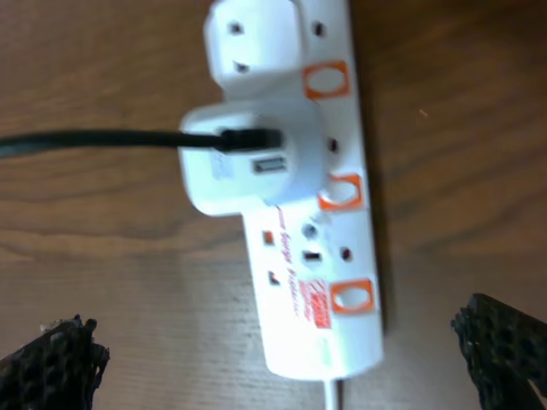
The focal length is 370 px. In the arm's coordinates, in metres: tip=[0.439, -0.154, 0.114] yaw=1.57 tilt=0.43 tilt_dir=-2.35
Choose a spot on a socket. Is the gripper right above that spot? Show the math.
Socket: at (312, 257)
Where the gripper would land: (324, 248)
Offset right in the picture ≈ -0.006 m
Offset up in the picture ≈ -0.005 m
Picture right, in the arm's axes = (cos(yaw), sin(yaw)) = (cos(1.57), sin(1.57)) = (0.001, 1.000)
Picture up, in the arm's axes = (-sin(yaw), cos(yaw)) = (-1.000, 0.001)
Move = offset right × picture right + offset up × picture up = -0.006 × (0.001, 1.000) + (-0.005) × (-1.000, 0.001) = (0.005, -0.006) m
Goal = tip + move = (0.439, -0.154) + (0.005, -0.006) = (0.444, -0.160) m
Distance to move = √(0.005² + (-0.006)²) = 0.008 m
Lined up (within 0.02 m)? 0.008 < 0.02, so yes
